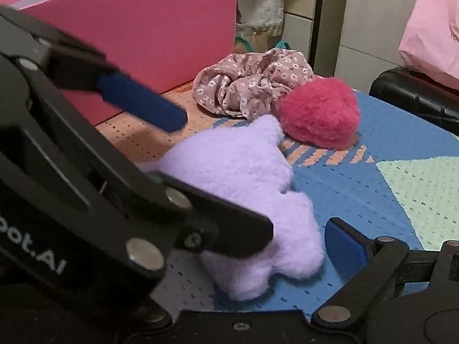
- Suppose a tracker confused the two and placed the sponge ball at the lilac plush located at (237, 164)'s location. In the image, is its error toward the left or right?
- left
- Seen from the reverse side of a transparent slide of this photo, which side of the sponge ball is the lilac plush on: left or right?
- right
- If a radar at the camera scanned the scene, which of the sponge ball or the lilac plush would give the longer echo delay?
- the sponge ball
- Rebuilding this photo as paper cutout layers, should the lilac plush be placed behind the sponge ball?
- no
